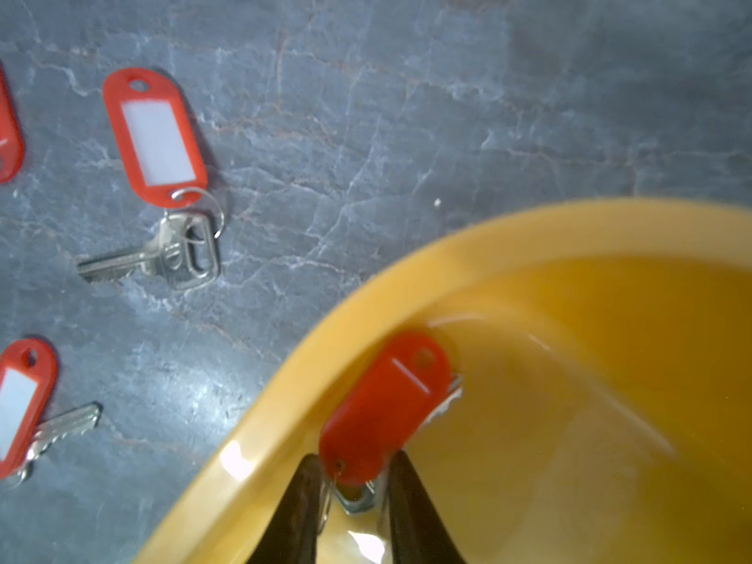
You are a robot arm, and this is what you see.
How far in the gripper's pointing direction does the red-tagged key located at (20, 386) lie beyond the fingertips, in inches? ~0.9 in
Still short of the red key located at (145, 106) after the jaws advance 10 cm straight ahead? no
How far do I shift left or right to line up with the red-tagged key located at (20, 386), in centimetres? left by 12.1 cm
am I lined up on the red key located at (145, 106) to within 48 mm no
